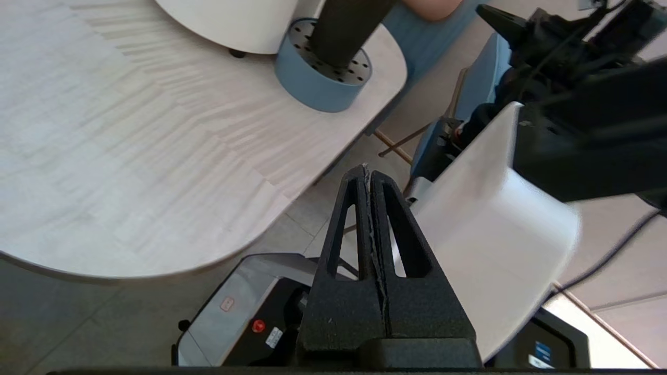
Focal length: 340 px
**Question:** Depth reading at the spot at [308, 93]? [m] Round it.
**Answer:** 0.42

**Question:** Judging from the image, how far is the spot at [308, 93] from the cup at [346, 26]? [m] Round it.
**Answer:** 0.09

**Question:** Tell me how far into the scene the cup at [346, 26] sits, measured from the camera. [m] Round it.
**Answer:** 0.37

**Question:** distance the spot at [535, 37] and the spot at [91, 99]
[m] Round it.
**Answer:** 0.54

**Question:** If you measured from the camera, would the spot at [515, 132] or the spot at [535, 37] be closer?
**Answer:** spot at [515, 132]

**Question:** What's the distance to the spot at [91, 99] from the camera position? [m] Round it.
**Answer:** 0.32

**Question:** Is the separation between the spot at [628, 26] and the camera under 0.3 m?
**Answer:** no

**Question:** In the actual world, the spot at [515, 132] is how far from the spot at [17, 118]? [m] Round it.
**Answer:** 0.40

